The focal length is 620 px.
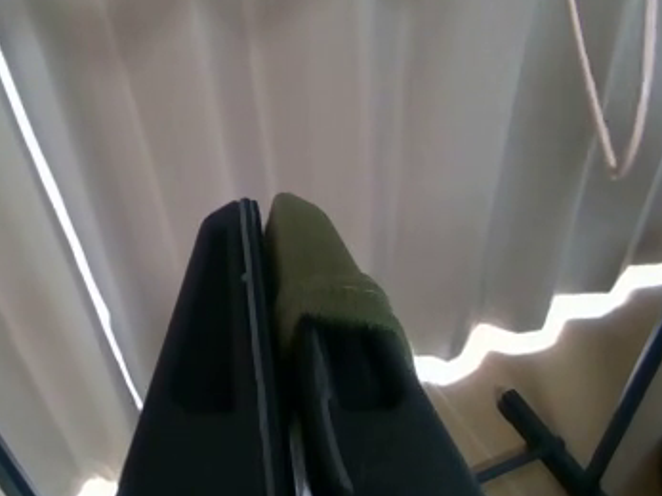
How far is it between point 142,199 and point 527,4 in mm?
531

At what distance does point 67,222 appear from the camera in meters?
0.681

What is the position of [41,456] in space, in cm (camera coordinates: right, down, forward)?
(-46.9, 34.1, 94.2)

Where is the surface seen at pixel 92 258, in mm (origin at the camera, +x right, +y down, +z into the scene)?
(-293, 12, 728)

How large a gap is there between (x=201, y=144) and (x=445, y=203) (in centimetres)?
42.6

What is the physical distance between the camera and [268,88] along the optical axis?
73.5 centimetres

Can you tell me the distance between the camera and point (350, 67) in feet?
2.450

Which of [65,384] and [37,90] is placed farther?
[65,384]

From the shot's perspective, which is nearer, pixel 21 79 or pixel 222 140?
pixel 21 79

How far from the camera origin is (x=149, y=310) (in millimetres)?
840

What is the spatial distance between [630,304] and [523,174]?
1.748ft

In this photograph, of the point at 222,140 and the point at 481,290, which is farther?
the point at 481,290

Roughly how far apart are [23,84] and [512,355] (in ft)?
3.455

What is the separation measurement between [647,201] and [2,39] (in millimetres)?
1121

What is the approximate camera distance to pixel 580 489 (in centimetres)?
109.7

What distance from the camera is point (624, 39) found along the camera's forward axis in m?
0.946

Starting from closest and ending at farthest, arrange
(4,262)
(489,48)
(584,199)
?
(4,262)
(489,48)
(584,199)

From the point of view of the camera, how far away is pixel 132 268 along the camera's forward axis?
0.780 meters

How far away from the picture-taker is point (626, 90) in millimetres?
1022

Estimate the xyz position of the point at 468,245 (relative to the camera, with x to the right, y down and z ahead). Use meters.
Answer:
(0.215, -0.005, 1.064)

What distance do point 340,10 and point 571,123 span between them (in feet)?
1.524

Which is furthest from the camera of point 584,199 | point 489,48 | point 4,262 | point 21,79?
point 584,199

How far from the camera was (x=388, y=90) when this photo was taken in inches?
31.80
